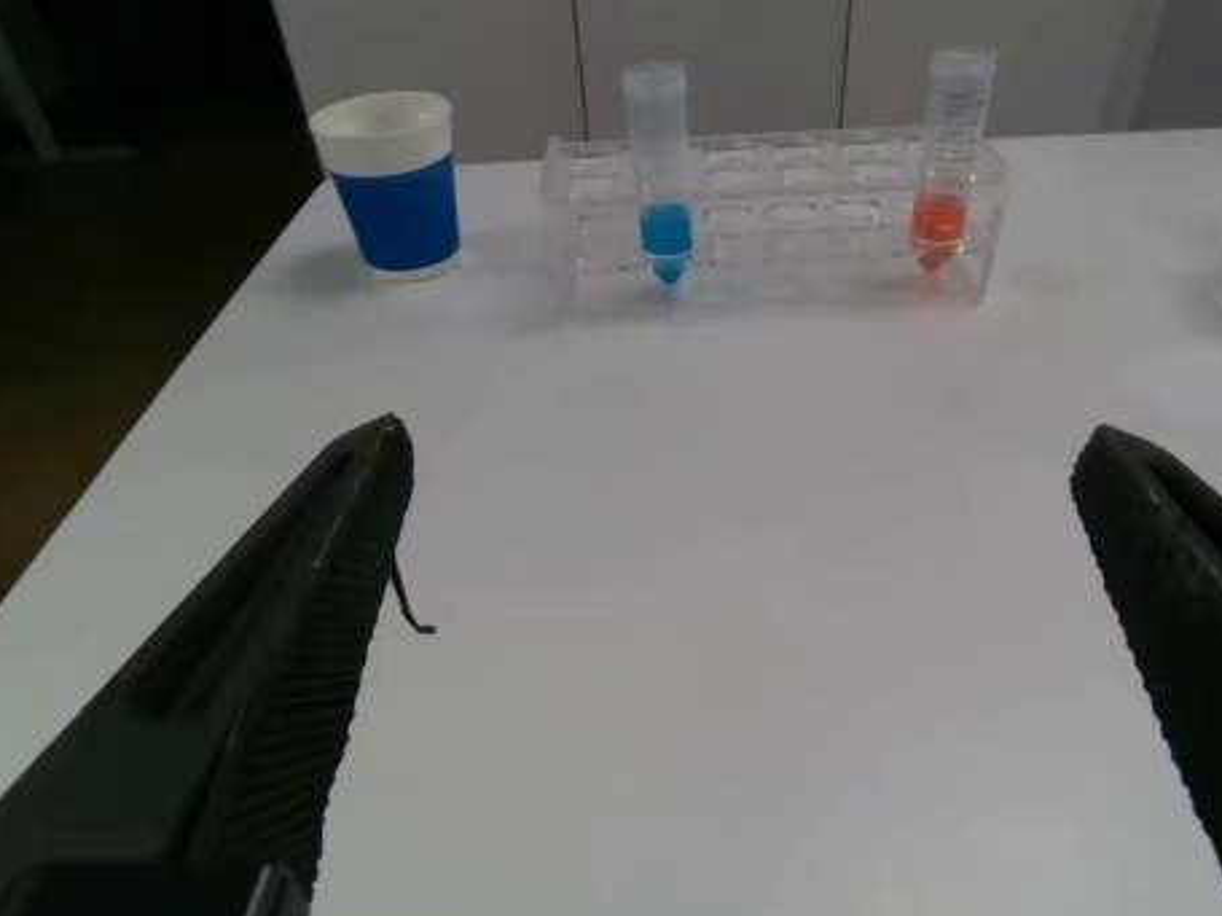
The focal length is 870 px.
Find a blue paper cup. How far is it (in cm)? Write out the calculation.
Location: (382, 132)
Opposite edges: (378, 95), (392, 280)
Size in the image = sqrt((392 - 378)**2 + (280 - 95)**2) = 186 px
True size ~ 10.6 cm
Distance from the camera = focal length * true size / size in the image = 870 * 10.6 / 186 = 49.6 cm
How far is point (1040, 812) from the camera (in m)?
0.26
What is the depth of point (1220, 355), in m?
0.43
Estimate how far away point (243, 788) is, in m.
0.07
